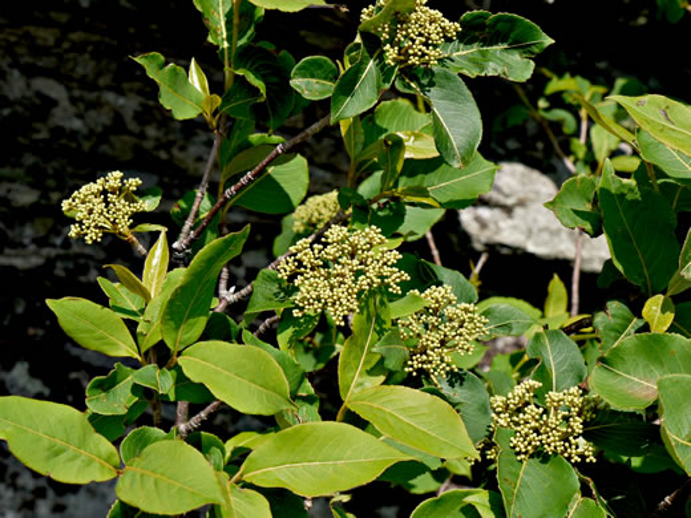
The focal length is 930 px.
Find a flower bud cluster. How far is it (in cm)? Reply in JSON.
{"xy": [340, 271], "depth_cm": 47.4}
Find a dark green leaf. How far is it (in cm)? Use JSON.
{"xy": [494, 45], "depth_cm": 46.7}
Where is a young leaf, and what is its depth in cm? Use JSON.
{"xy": [319, 458], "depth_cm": 42.9}
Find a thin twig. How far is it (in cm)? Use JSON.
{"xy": [247, 181], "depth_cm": 52.3}
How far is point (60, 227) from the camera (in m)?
0.693
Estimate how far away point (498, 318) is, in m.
0.526
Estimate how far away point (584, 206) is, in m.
0.525
